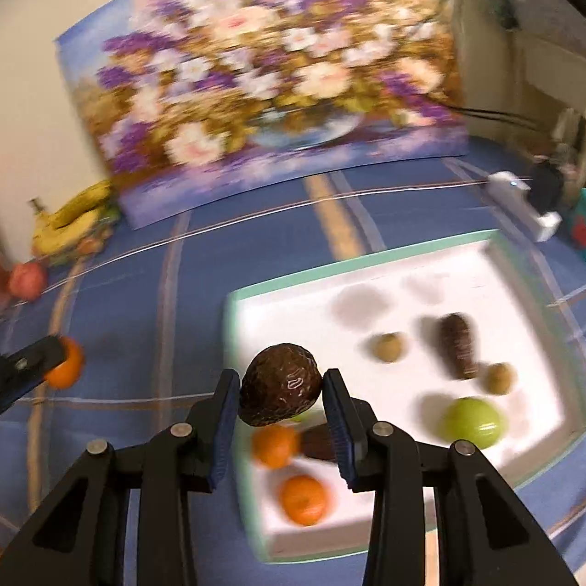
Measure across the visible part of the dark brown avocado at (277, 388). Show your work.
True size ≈ 3.2 cm
Endpoints: (263, 349), (288, 419)
Apparent size = √((288 − 263)² + (419 − 349)²) = 74 px
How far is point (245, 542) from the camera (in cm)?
15.7
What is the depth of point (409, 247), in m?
0.24
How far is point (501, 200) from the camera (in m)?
0.28
